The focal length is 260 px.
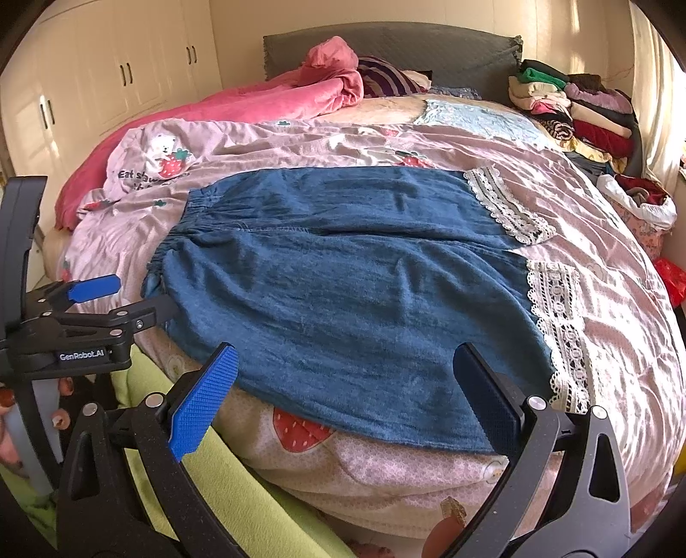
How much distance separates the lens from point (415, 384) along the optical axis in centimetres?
17.3

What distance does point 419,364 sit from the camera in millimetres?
181

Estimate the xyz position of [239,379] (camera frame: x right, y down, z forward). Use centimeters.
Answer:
(-8.1, 8.3, 18.6)

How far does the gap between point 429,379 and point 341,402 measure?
0.065 meters

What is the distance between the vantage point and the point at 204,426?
73 mm

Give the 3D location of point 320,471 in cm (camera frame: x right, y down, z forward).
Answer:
(-1.7, 14.9, 15.8)

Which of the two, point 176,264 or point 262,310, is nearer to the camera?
point 262,310

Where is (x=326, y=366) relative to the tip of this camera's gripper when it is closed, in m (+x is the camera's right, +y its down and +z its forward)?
(-0.013, 0.033, 0.062)

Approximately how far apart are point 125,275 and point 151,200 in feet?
0.792

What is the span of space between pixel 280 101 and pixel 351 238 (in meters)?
0.788

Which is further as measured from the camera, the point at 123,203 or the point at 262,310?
the point at 123,203

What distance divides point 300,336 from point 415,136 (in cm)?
59.4

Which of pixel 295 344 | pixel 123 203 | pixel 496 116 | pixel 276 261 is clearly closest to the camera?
pixel 295 344

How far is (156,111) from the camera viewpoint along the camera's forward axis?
5.248ft

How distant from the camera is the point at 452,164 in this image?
1.443 feet

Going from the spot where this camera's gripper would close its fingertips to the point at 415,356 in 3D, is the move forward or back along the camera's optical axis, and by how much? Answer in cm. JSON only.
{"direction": "forward", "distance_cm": 5.7}

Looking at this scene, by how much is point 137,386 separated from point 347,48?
155.2cm

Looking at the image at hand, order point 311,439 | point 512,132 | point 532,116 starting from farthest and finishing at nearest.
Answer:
1. point 532,116
2. point 512,132
3. point 311,439

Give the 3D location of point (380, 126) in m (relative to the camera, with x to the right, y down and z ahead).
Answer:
(0.103, -0.401, 0.636)

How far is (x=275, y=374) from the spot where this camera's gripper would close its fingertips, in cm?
8.8

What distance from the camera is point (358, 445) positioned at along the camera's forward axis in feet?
0.526

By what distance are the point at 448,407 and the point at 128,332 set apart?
209 mm

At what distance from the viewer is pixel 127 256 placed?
317 millimetres

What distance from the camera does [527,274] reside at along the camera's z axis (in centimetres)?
22.1

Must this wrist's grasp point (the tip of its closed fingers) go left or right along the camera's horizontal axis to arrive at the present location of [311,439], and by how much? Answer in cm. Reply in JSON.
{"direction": "left", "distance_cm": 2.4}

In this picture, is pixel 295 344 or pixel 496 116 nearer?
pixel 295 344

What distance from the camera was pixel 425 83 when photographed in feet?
4.724
